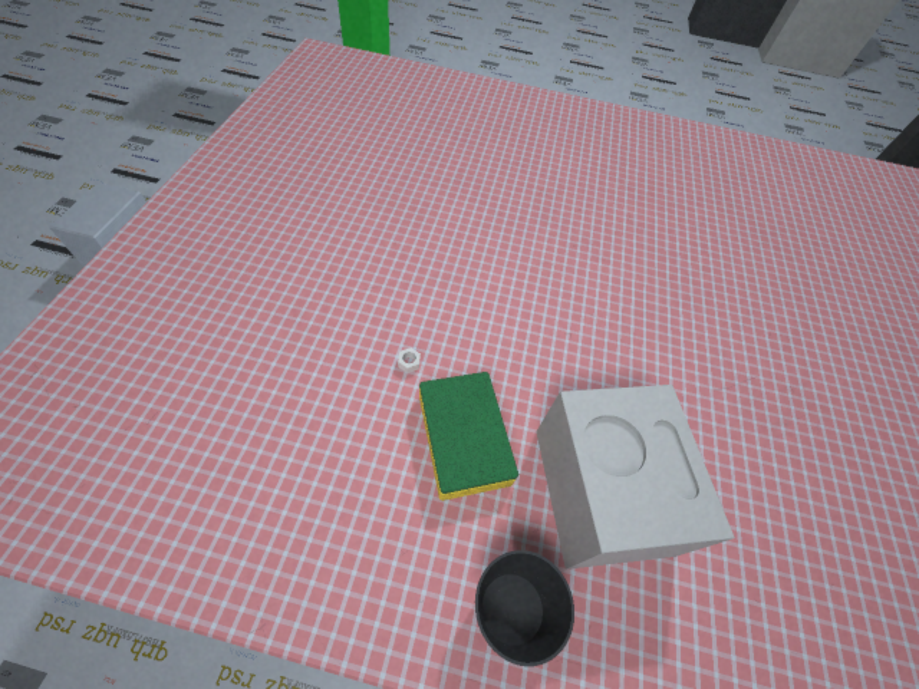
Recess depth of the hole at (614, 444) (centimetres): 0.5 centimetres
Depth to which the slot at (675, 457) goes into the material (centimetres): 0.3 centimetres
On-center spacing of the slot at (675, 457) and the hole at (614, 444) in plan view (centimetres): 4.2 centimetres
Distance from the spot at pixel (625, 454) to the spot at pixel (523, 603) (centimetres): 12.8 centimetres
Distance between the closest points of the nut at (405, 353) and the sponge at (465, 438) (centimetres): 2.6 centimetres
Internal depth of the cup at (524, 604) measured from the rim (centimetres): 4.3 centimetres
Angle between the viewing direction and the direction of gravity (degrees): 33 degrees
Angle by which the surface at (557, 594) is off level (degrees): 79 degrees
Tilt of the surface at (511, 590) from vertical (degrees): 90 degrees
